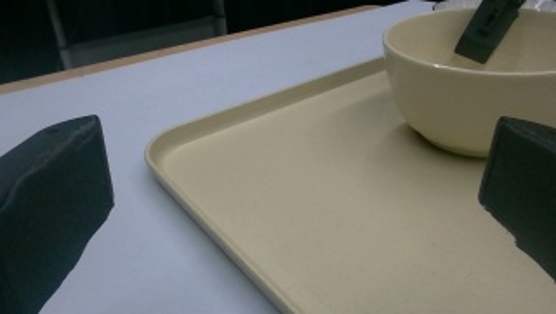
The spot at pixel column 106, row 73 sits 39.6 centimetres from the camera.
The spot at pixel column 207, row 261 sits 17.2 centimetres from the camera.
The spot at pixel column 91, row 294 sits 15.8 centimetres from the camera.
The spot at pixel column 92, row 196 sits 7.9 centimetres from the camera.
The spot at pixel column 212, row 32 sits 185.8 centimetres from the camera.
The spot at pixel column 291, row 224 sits 19.0 centimetres from the camera.
